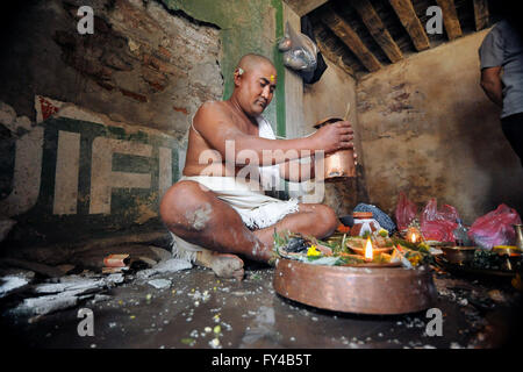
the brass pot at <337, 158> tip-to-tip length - 22 centimetres.
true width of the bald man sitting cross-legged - 81 centimetres.
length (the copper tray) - 35 centimetres.
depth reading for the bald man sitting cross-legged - 119 centimetres.
